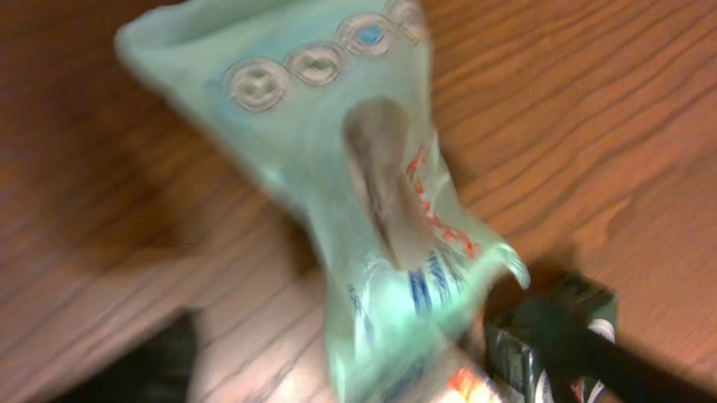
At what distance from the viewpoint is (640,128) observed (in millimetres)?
195

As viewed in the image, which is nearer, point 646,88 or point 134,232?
point 134,232

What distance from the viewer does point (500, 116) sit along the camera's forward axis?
0.507ft

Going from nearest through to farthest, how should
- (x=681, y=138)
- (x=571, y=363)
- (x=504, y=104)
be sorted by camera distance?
1. (x=571, y=363)
2. (x=504, y=104)
3. (x=681, y=138)

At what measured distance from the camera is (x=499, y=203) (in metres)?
0.166

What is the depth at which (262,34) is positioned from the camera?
0.356 feet

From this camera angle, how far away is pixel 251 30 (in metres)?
0.107

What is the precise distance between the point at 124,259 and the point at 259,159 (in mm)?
50

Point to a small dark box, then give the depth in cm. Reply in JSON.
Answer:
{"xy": [514, 355], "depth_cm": 16.5}

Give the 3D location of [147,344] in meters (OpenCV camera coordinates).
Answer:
(-0.041, 0.029, 0.071)

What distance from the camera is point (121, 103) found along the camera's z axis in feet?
0.327

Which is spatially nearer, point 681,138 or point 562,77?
point 562,77

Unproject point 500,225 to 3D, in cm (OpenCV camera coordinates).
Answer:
(6.7, 1.2, 16.9)

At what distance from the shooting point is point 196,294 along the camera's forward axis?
0.120 meters

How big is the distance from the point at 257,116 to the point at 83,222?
58mm

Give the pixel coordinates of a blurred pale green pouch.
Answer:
(359,202)

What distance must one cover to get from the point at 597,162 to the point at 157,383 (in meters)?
0.209

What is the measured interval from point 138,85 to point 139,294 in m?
0.063

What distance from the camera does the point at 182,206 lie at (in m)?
0.112
